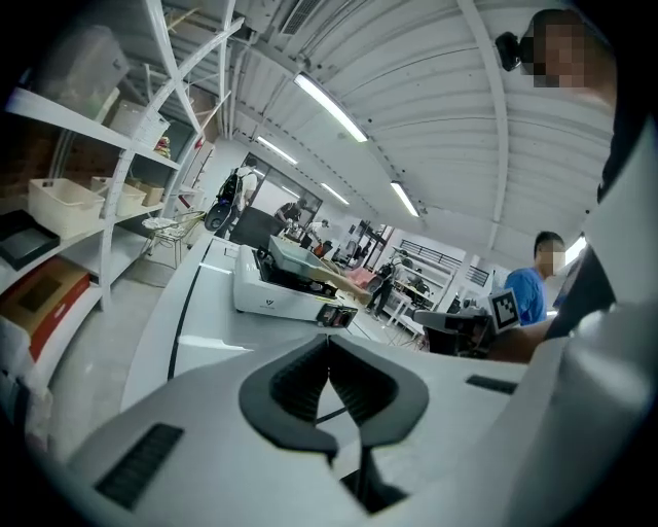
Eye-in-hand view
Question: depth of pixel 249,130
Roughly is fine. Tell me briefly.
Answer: Approximately 3.4 m.

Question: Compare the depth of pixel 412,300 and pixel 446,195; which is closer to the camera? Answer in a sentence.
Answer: That would be pixel 446,195.

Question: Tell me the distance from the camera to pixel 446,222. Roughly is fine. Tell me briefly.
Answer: Approximately 3.2 m.

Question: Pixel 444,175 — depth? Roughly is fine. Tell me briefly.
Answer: Roughly 2.0 m from the viewpoint.

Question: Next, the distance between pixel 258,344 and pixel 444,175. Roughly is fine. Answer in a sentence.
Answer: My estimate is 3.1 m.

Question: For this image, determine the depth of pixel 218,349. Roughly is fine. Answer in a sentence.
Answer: It's about 0.2 m away.

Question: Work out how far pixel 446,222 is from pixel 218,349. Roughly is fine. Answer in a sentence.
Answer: That's roughly 4.4 m.

